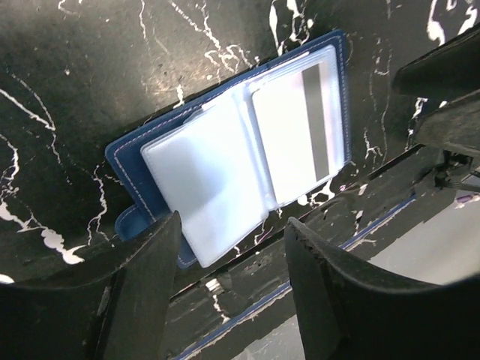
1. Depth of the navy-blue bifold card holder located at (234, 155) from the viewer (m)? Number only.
0.173
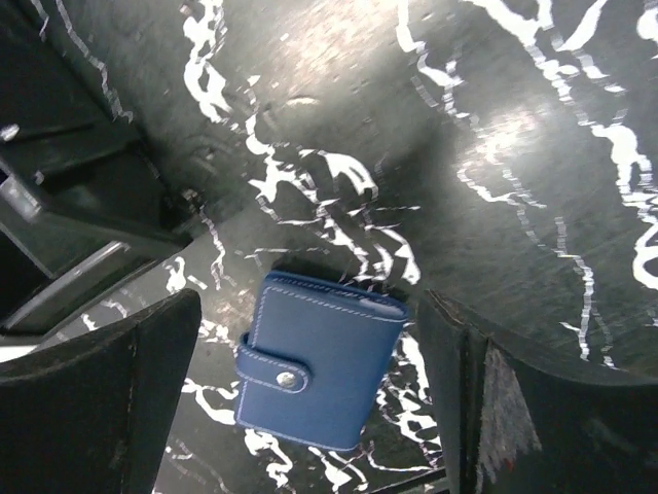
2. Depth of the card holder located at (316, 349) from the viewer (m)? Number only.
0.206
